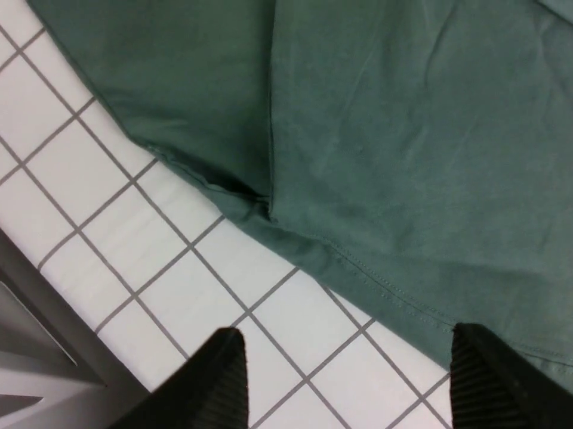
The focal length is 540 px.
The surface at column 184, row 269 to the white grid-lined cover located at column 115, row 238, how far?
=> 4.3cm
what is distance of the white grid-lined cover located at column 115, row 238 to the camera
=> 31.1cm
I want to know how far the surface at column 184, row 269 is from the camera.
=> 30.5cm
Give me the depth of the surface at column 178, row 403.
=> 8.5cm
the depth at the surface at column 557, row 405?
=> 7.8cm
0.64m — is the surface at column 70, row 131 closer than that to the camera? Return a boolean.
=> true
